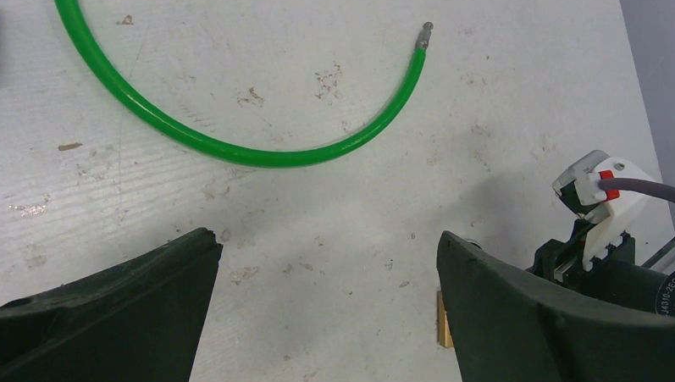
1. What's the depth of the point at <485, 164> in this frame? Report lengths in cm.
39 centimeters
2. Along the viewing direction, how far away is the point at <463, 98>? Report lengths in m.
0.38 meters
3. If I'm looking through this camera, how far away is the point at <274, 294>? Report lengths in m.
0.28 meters
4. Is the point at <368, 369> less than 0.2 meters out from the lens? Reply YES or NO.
NO
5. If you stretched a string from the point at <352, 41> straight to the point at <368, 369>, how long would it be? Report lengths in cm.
29 centimeters
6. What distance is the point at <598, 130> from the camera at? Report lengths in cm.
49 centimeters
